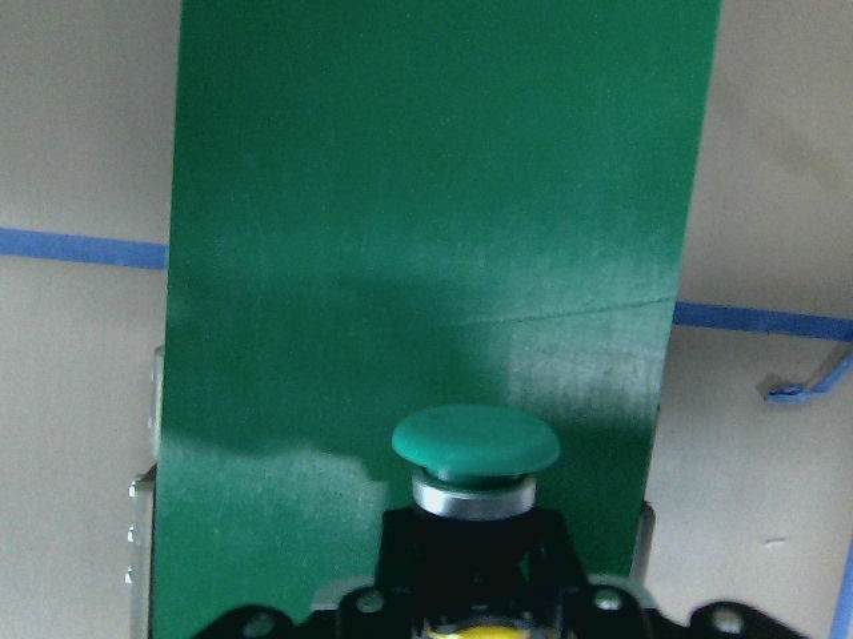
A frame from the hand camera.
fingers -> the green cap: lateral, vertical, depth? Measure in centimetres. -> Left by 0.3 cm; up by 2.8 cm; back by 0.5 cm
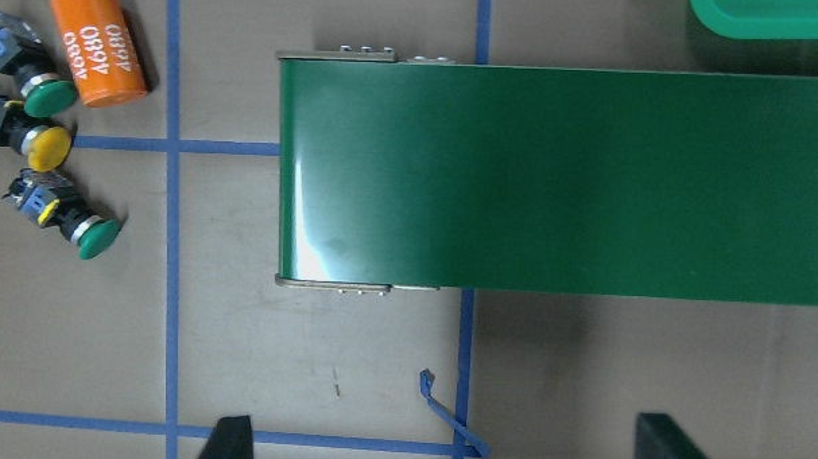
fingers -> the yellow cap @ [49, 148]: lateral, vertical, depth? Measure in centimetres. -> Left by 27.8 cm; up by 6.1 cm; forward by 32.1 cm
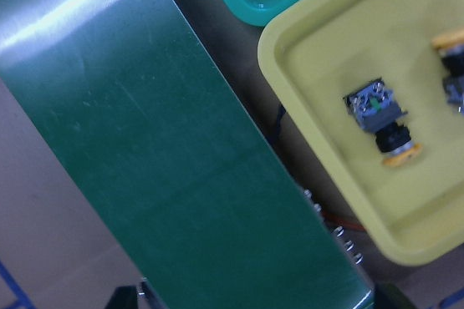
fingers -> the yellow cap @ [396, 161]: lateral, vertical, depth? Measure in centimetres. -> Right by 14.0 cm; up by 3.4 cm; forward by 18.6 cm
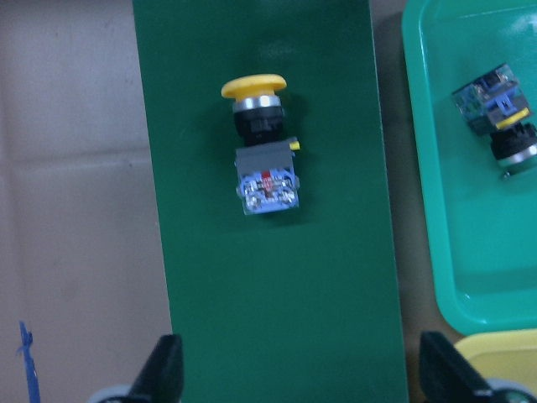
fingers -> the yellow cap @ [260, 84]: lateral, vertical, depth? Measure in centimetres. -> Left by 1.8 cm; up by 12.0 cm; forward by 7.5 cm
